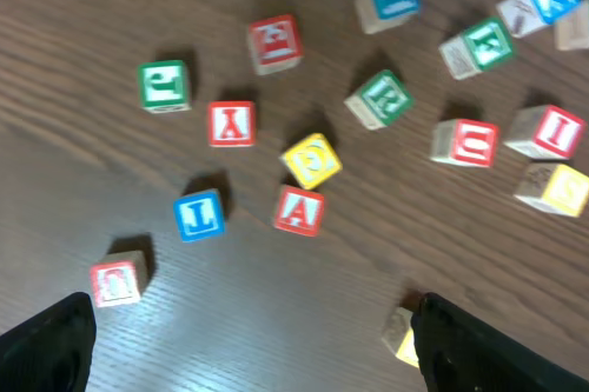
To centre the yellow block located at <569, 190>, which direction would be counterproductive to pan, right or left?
Left

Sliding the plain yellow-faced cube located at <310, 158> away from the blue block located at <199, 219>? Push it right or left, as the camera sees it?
Right

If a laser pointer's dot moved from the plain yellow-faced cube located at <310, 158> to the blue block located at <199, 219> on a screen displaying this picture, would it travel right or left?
Left

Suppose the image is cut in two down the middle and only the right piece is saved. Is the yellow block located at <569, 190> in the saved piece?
Yes

